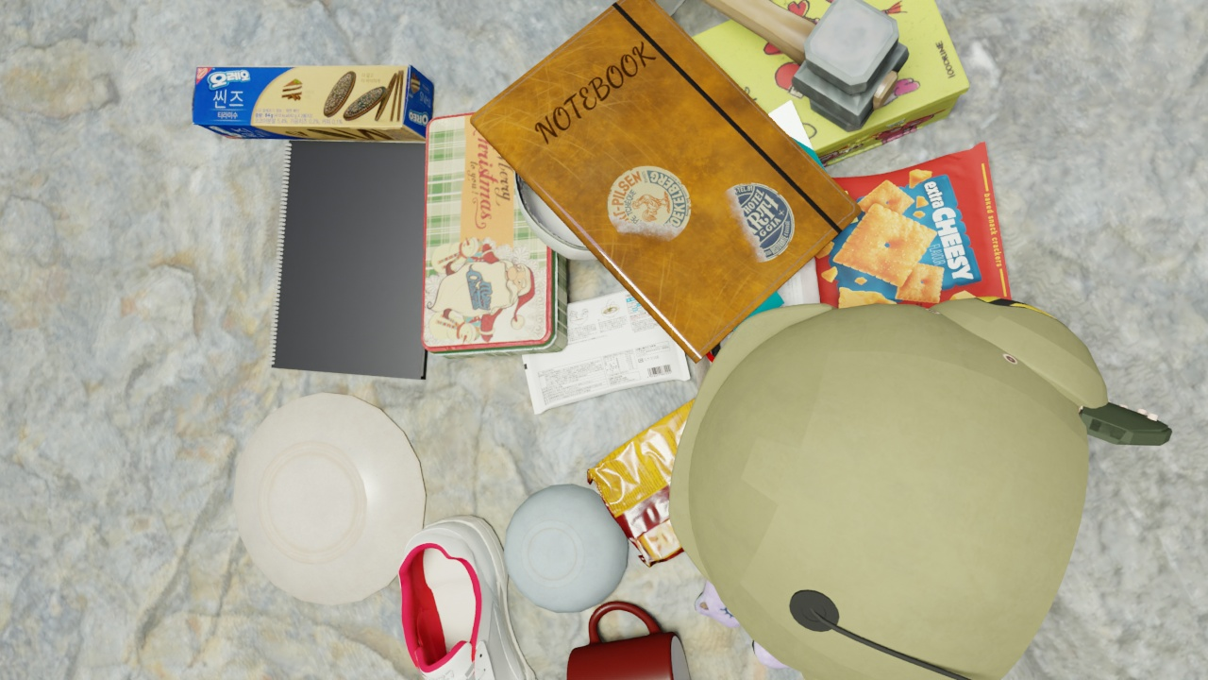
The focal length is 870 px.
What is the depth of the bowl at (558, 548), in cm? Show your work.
Endpoints: (566, 484), (566, 612)
Actual span ≈ 10.5 cm
Span in the image = 612 − 484 = 128 px
Depth = focal length × actual span / span in the image = 870 × 10.5 / 128 = 71.4 cm
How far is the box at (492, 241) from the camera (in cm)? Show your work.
Endpoints: (467, 114), (466, 355)
Actual span ≈ 19.9 cm
Span in the image = √((467 − 466)² + (355 − 114)²) = 241 px
Depth = focal length × actual span / span in the image = 870 × 19.9 / 241 = 71.8 cm
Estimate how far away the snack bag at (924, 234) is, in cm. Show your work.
Endpoints: (815, 260), (1005, 260)
Actual span ≈ 14.5 cm
Span in the image = 1005 − 815 = 190 px
Depth = focal length × actual span / span in the image = 870 × 14.5 / 190 = 66.4 cm
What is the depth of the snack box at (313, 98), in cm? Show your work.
Endpoints: (193, 103), (433, 103)
Actual span ≈ 21.2 cm
Span in the image = 433 − 193 = 240 px
Depth = focal length × actual span / span in the image = 870 × 21.2 / 240 = 76.8 cm
